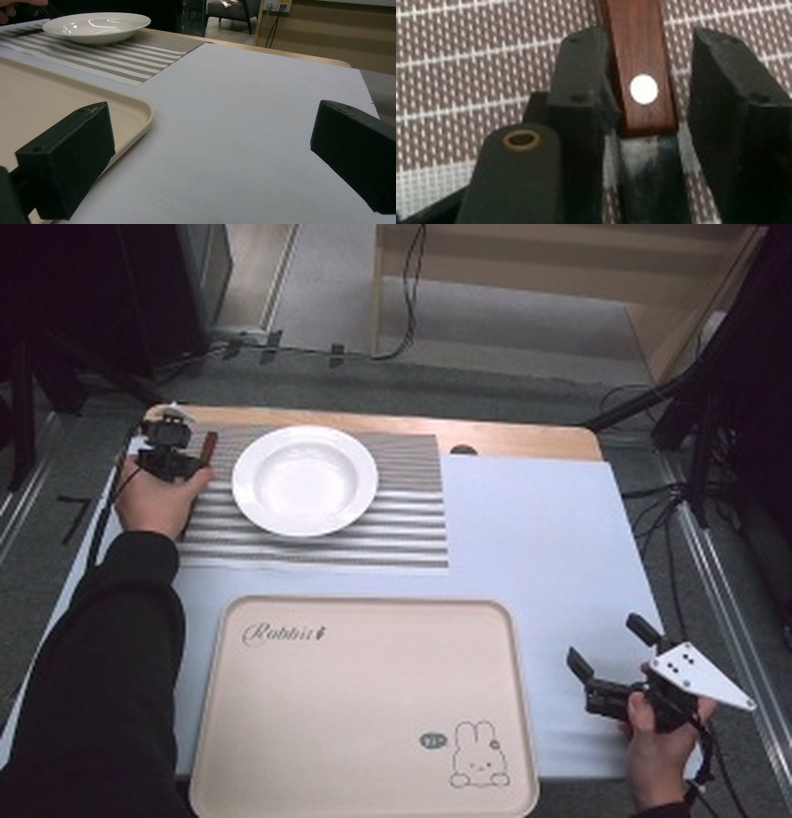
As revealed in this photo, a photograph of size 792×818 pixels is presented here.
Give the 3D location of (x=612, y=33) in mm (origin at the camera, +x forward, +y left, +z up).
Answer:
(94, -4, 16)

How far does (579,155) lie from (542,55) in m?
0.04

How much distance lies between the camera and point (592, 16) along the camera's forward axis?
0.379 feet

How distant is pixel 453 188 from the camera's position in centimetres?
10.9

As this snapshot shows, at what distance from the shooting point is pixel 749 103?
70mm

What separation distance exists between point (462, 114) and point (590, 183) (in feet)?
0.15

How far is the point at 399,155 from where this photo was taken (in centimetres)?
11.0

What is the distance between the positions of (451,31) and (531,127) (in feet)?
0.17

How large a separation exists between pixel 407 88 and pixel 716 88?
0.07 meters

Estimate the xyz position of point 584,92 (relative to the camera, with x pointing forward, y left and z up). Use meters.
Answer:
(0.076, 0.002, 0.003)

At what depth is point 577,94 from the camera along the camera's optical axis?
75 mm

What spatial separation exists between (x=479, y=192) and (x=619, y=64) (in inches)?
1.66

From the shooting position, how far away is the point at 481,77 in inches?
4.45

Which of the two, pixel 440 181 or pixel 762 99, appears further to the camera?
pixel 440 181

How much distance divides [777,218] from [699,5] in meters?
0.06

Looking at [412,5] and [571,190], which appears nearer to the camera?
[571,190]

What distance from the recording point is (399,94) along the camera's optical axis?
0.369 feet

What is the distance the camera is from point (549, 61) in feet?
0.37

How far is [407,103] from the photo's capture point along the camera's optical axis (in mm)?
112

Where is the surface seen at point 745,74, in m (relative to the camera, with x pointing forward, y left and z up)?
(0.077, -0.025, 0.006)
